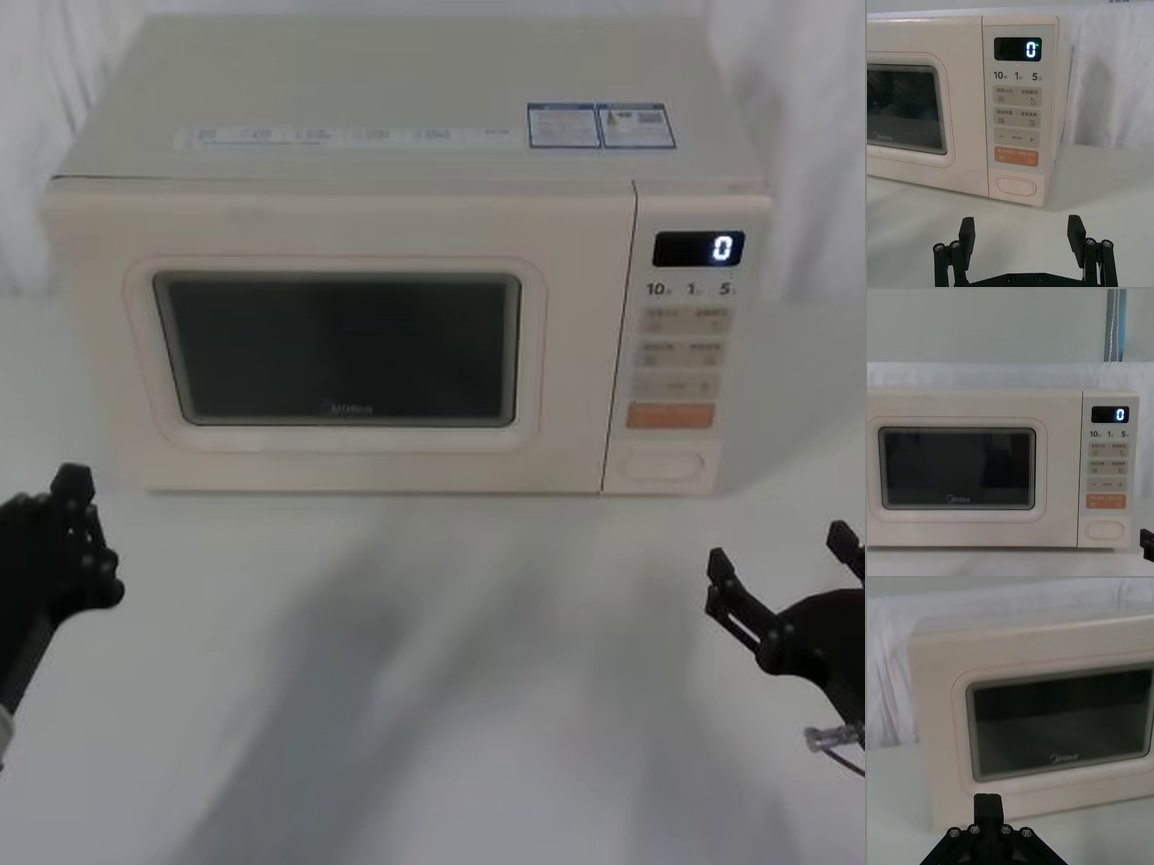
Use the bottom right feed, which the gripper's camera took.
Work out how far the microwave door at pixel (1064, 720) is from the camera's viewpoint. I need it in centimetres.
Looks like 34.6 centimetres.
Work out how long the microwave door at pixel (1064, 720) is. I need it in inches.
Around 8.9 inches, longest side.
